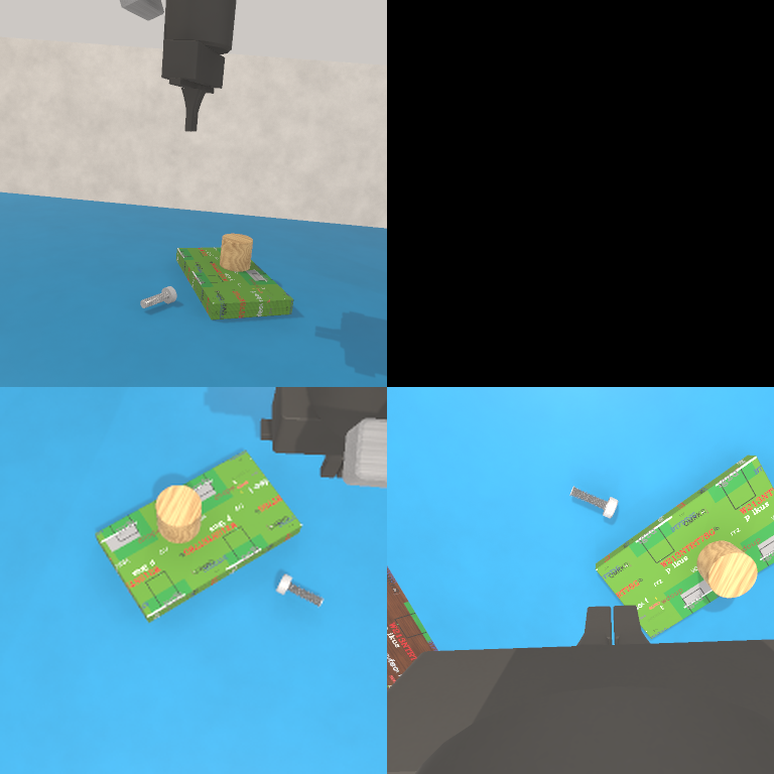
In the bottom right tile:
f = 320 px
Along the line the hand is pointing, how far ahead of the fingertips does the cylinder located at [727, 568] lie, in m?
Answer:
0.144 meters
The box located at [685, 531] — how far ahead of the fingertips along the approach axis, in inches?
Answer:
7.3 inches
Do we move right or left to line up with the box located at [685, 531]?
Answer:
Right
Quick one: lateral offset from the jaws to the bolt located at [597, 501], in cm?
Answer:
1.1 centimeters to the left
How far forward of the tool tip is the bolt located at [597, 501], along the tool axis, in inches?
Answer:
7.6 inches
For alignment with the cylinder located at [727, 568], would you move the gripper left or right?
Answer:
Right
